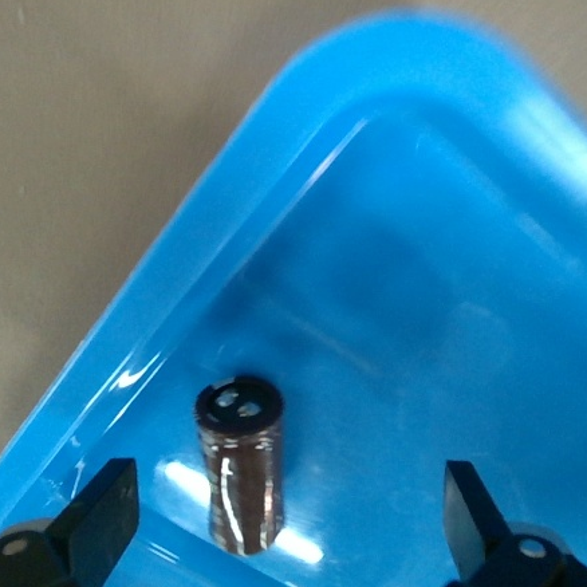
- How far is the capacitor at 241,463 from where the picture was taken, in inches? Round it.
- 6in
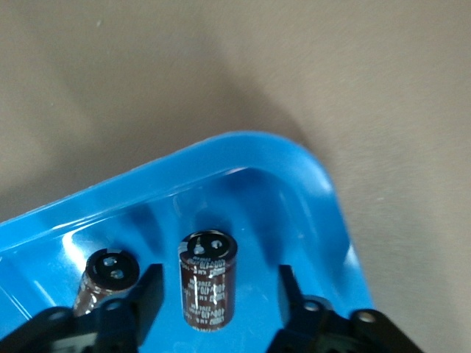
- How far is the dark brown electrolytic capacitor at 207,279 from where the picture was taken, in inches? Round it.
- 5in
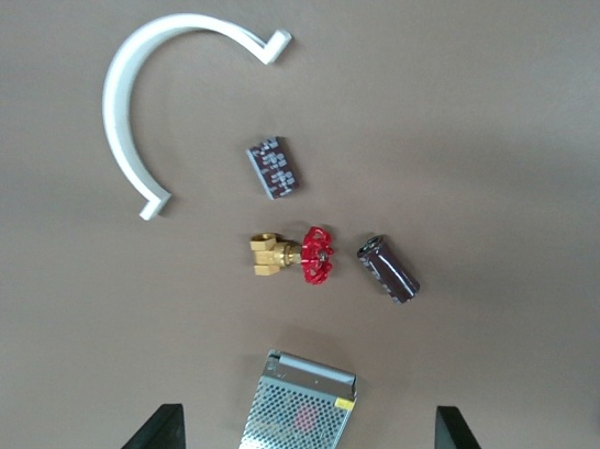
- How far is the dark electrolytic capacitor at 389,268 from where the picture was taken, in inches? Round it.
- 15in
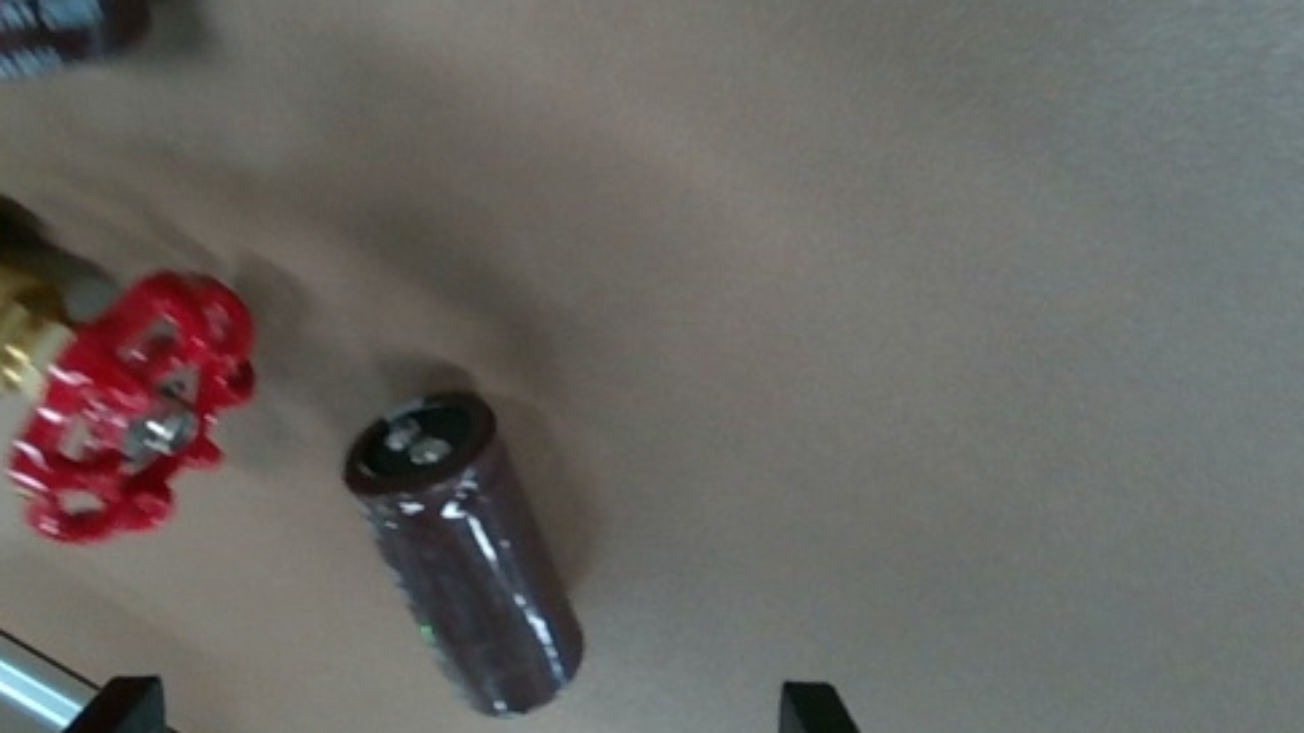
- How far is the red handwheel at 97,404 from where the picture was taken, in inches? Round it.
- 6in
